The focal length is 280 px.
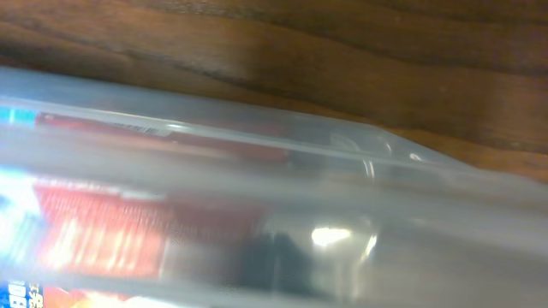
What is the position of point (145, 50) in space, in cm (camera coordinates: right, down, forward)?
(-4.7, -3.8, 10.3)

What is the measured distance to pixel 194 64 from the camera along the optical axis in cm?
10.5

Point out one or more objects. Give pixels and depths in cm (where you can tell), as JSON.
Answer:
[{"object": "red box", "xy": [94, 231]}, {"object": "container wall", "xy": [282, 171], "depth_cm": 11.7}]

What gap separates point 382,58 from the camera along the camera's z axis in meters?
0.105

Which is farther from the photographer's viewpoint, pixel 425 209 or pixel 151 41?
pixel 425 209

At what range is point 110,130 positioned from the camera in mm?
110

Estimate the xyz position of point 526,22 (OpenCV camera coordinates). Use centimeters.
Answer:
(9.4, -4.8, 10.2)

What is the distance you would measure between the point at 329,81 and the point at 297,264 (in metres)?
0.083

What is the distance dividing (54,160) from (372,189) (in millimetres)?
133

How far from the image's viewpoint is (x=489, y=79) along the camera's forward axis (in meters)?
0.108

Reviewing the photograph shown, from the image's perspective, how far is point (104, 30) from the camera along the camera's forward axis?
0.332 ft

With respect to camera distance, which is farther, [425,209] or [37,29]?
[425,209]

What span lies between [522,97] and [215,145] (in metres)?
0.125

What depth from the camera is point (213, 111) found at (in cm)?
11.0

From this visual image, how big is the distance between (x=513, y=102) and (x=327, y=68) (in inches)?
3.03

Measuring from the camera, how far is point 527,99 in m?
0.110

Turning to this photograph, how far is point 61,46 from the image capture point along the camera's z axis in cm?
10.2

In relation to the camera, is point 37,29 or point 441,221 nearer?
point 37,29
